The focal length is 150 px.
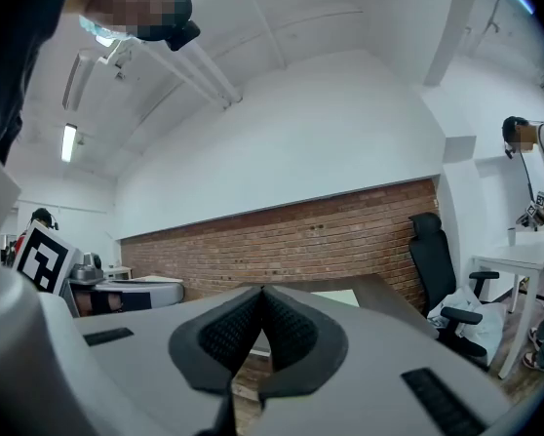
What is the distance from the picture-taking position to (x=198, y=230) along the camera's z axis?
5.468 feet

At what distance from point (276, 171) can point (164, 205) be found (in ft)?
5.441

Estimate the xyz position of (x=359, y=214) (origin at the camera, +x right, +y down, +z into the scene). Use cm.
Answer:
(71.4, -2.7, 111.4)

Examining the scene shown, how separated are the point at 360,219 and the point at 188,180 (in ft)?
6.166

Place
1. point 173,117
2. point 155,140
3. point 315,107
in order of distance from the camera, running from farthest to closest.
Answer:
point 155,140 → point 173,117 → point 315,107

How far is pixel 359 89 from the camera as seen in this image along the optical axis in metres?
1.021

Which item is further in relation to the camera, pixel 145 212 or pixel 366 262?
pixel 145 212

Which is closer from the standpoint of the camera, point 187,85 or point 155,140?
point 187,85

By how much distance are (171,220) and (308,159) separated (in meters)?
1.785

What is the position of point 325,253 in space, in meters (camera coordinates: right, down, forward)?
(0.442, 0.293, 1.181)

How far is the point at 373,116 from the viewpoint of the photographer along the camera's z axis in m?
0.975

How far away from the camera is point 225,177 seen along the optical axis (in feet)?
4.660

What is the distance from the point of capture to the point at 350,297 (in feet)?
2.139

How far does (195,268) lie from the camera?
1637 millimetres

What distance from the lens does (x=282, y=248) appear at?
1306 millimetres

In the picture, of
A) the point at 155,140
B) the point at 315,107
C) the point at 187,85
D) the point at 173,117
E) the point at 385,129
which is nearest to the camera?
the point at 385,129

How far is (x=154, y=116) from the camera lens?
1.654 m

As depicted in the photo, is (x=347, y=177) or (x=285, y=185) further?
(x=285, y=185)

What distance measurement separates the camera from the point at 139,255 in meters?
2.187

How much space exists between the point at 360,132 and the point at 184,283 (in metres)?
2.552

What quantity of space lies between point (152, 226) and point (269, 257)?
73.66 inches

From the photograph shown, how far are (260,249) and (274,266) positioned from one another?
20.7 cm

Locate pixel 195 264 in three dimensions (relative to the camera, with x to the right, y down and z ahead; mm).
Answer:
(-936, 586, 1643)
